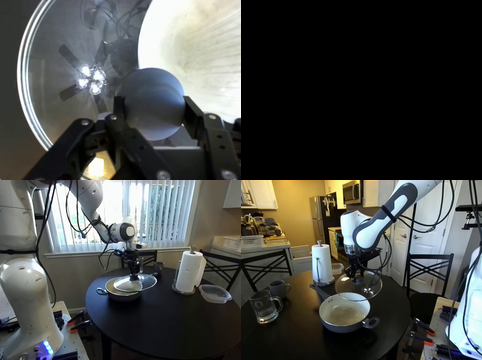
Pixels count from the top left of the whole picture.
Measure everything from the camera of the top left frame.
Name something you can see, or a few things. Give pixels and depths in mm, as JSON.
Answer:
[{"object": "grey round knob", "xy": [154, 113], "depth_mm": 147}]

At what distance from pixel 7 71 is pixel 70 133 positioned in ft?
1.21

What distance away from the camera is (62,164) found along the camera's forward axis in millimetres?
83

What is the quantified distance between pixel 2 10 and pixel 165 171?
0.41m

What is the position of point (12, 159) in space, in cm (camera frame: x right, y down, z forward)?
(-30.1, 19.4, 51.1)

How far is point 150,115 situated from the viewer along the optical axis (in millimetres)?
147

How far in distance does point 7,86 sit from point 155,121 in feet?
1.27

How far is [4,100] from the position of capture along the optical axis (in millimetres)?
429

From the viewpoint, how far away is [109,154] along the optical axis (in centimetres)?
12.1

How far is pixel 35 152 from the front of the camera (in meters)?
0.48

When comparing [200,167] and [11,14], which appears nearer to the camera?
[200,167]

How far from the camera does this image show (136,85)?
6.16 inches

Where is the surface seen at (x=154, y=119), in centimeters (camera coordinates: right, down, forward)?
(2.7, 2.3, 14.8)

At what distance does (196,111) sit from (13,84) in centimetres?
40.0

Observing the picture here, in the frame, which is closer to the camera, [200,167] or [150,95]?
[200,167]

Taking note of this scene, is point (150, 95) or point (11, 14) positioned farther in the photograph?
point (11, 14)

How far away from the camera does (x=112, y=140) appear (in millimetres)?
113

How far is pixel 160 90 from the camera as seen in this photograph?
0.15m
